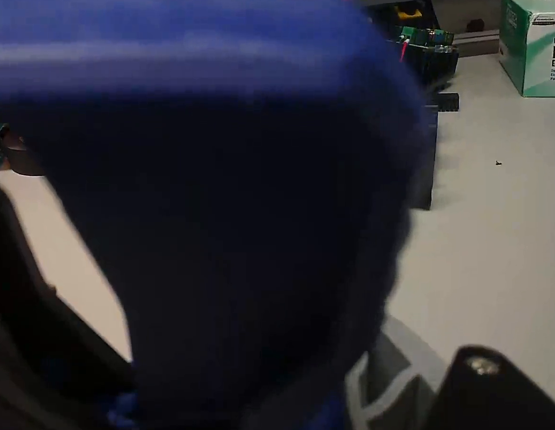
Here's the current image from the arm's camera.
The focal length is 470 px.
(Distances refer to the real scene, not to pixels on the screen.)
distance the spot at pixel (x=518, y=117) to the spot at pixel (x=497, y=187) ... 12 cm.
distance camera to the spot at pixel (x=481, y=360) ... 8 cm.
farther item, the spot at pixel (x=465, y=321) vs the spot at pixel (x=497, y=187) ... The spot at pixel (x=497, y=187).
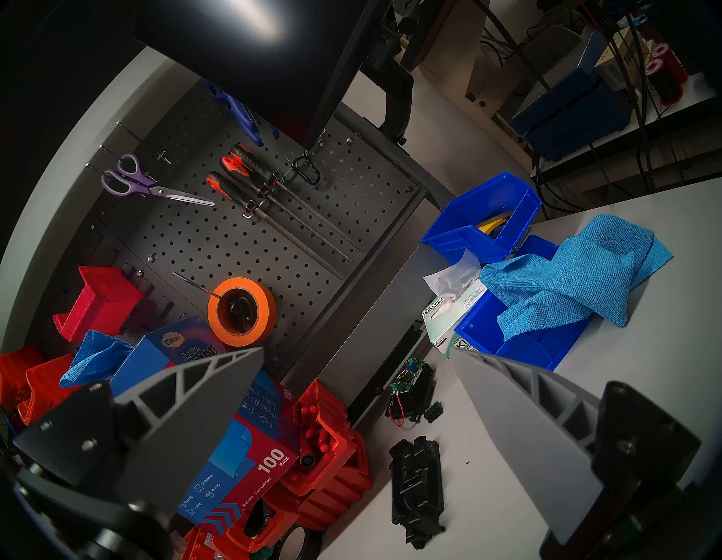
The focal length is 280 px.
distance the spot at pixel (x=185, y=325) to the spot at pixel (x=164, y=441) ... 42 cm.
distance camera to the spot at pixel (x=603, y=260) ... 23 cm.
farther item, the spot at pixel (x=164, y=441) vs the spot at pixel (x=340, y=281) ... The spot at pixel (x=340, y=281).
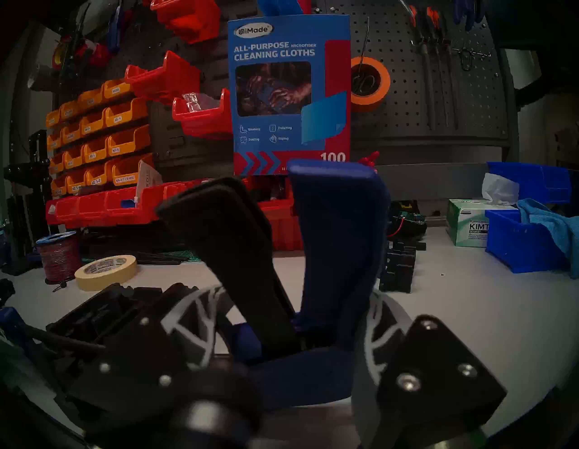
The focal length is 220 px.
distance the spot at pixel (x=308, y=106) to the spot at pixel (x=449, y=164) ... 37 cm.
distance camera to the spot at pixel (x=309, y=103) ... 31 cm.
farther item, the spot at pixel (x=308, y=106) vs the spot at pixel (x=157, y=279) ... The spot at pixel (x=157, y=279).
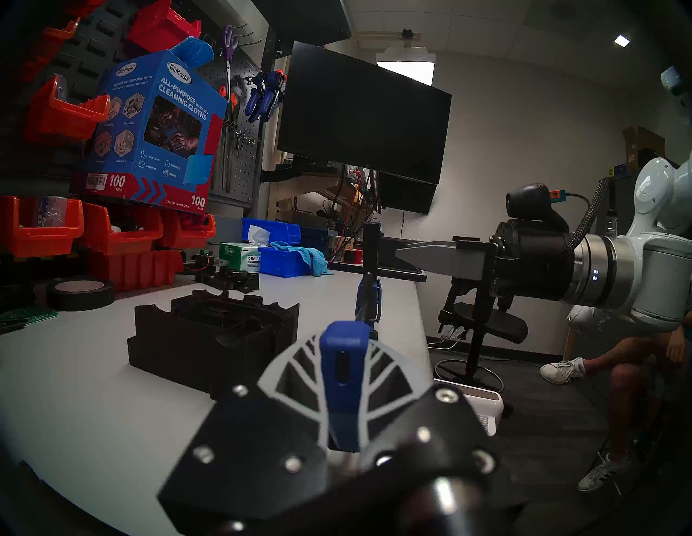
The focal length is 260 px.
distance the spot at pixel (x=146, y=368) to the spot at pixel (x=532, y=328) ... 305 cm.
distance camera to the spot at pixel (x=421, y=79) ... 126 cm.
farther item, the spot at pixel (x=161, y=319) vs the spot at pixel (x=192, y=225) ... The spot at pixel (x=192, y=225).
